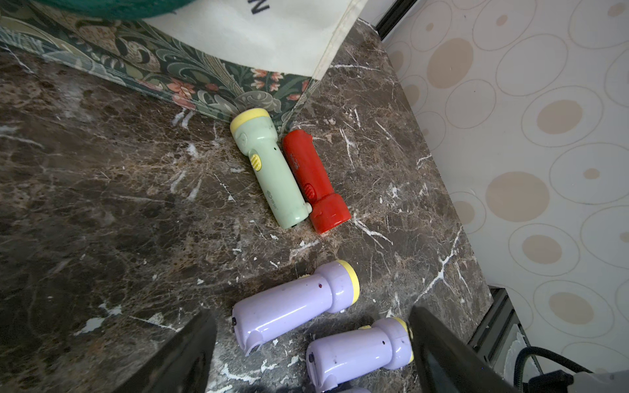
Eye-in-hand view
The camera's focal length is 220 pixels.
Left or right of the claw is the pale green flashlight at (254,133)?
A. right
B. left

B. left

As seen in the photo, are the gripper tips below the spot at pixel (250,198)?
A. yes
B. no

A. yes

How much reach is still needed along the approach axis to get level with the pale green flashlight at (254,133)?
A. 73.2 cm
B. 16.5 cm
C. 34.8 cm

B. 16.5 cm

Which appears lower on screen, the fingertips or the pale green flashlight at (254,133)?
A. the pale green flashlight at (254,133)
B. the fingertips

B. the fingertips

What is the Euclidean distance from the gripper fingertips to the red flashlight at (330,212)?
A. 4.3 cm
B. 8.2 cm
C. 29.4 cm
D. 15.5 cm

D. 15.5 cm

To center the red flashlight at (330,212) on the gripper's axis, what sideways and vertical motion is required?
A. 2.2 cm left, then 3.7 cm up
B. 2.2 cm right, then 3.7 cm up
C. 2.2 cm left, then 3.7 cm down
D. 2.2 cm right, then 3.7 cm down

D. 2.2 cm right, then 3.7 cm down

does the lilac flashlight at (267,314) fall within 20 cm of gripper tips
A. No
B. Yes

B. Yes

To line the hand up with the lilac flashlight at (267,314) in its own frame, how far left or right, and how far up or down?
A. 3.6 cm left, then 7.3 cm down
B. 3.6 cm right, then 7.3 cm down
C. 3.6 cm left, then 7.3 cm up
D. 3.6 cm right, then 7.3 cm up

A. 3.6 cm left, then 7.3 cm down

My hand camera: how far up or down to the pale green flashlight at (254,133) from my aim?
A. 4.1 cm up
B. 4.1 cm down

A. 4.1 cm up

